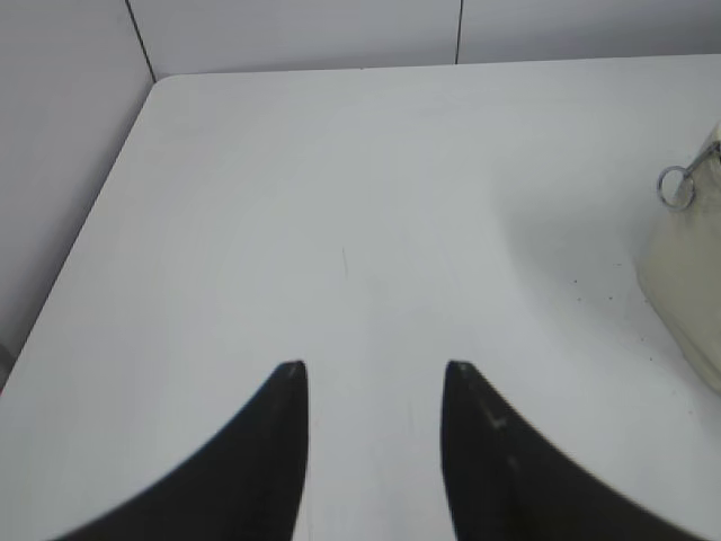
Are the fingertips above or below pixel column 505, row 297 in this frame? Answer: below
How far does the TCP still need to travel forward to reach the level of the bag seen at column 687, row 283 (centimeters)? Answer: 25.6 cm
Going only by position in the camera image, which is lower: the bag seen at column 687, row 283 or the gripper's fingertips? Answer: the gripper's fingertips
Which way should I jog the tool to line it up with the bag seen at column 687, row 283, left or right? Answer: right
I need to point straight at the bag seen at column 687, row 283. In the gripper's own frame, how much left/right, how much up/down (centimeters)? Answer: 22.2 cm to the right; 8.3 cm down
